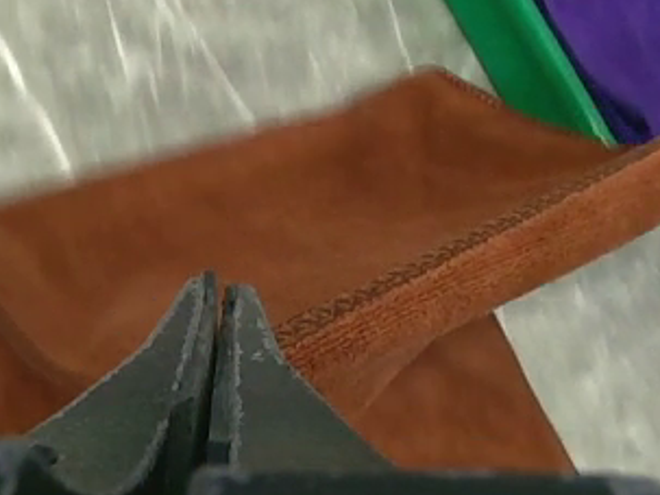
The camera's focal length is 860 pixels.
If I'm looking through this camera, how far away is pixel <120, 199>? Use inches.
16

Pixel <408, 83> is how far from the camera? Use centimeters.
53

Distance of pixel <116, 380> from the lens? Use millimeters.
98

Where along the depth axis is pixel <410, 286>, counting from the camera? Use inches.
8

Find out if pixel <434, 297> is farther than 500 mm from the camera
no

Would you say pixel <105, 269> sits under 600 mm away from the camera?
yes

